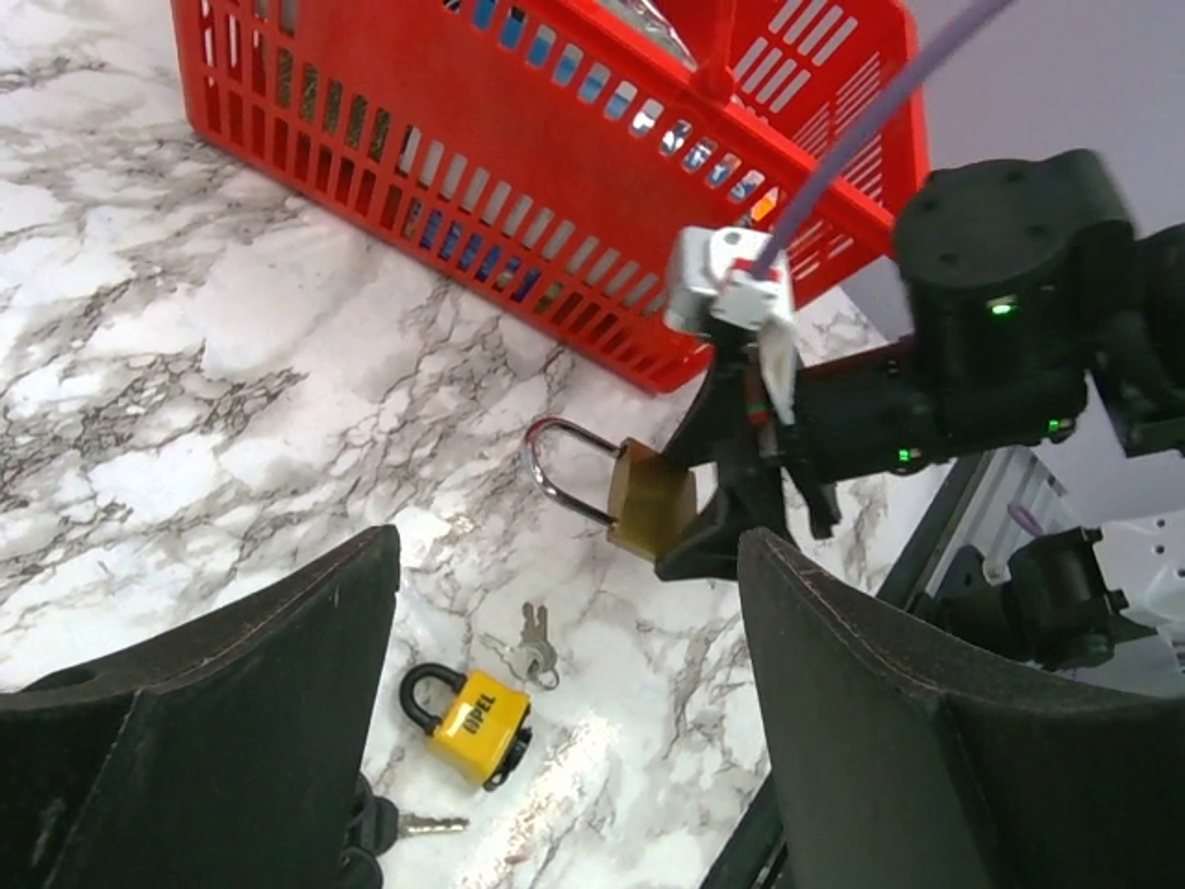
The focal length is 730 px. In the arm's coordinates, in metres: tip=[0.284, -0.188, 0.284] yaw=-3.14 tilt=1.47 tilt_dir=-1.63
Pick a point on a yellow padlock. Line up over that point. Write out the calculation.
Yellow padlock: pixel (484, 739)
Spot straight below the gripper: (328, 760)
Offset right in the picture ≈ 0.068 m
Offset up in the picture ≈ 0.011 m
Picture right, in the arm's axes = (cos(yaw), sin(yaw)) = (cos(-3.14), sin(-3.14)) = (-1.000, -0.002)
Picture up, in the arm's axes = (-sin(yaw), cos(yaw)) = (0.002, -1.000)
Move = offset right · picture right + offset up · picture up = 0.068 · (-1.000, -0.002) + 0.011 · (0.002, -1.000) = (-0.068, -0.011) m
Goal = tip + move = (0.284, -0.188) + (-0.068, -0.011) = (0.216, -0.199) m
Length of the move = √((-0.068)² + (-0.011)²) = 0.069 m
Lined up before the move (within 0.02 m)? 0.069 ≥ 0.02, so no
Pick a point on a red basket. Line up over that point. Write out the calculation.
Red basket: pixel (524, 147)
Spot straight below the gripper: (328, 760)
Offset right in the picture ≈ 0.021 m
Offset up in the picture ≈ 0.299 m
Picture right, in the arm's axes = (cos(yaw), sin(yaw)) = (cos(-3.14), sin(-3.14)) = (-1.000, -0.002)
Picture up, in the arm's axes = (-sin(yaw), cos(yaw)) = (0.002, -1.000)
Move = offset right · picture right + offset up · picture up = 0.021 · (-1.000, -0.002) + 0.299 · (0.002, -1.000) = (-0.020, -0.299) m
Goal = tip + move = (0.284, -0.188) + (-0.020, -0.299) = (0.264, -0.487) m
Length of the move = √((-0.020)² + (-0.299)²) = 0.300 m
Lined up before the move (within 0.02 m)? 0.300 ≥ 0.02, so no
